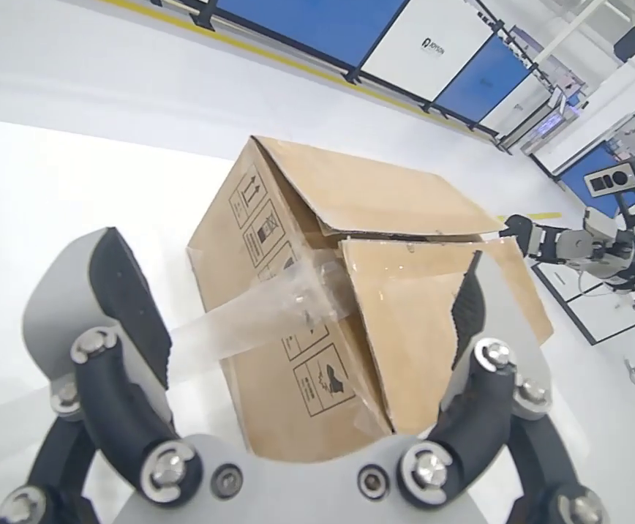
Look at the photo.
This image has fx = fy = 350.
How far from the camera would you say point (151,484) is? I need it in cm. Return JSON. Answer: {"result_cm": 5.9}
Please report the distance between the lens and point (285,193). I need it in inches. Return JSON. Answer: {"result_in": 10.1}
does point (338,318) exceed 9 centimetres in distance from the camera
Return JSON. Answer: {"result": true}
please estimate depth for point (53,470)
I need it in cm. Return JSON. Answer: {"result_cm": 7.3}
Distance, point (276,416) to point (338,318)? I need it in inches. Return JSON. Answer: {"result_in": 4.2}
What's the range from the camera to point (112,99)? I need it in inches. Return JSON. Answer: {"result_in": 50.0}
